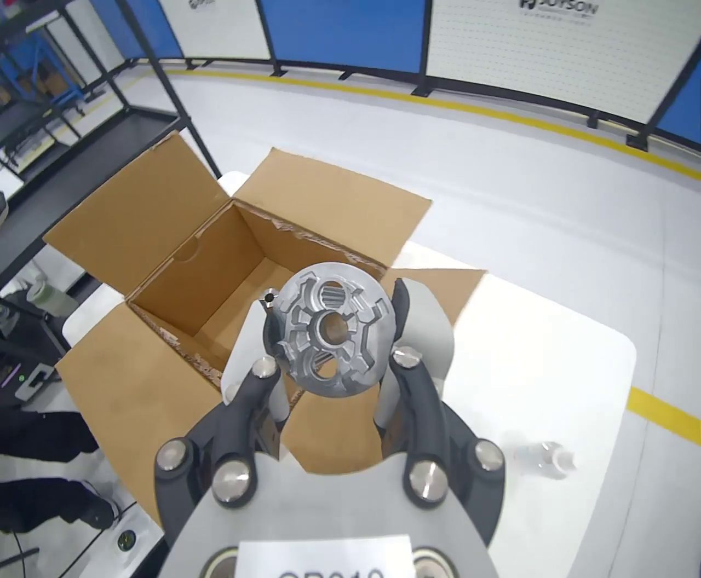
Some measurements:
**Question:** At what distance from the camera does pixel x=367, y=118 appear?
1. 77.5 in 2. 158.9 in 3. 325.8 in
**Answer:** 1. 77.5 in

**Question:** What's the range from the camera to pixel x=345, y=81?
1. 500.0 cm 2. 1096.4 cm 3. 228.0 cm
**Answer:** 3. 228.0 cm

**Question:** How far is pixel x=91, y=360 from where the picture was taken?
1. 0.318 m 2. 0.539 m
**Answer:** 1. 0.318 m

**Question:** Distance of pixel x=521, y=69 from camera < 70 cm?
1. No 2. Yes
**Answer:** 1. No

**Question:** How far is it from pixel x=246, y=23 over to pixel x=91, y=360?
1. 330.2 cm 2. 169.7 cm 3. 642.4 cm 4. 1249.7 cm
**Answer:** 1. 330.2 cm

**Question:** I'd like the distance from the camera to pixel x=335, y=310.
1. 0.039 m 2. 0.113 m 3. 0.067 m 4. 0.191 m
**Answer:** 2. 0.113 m

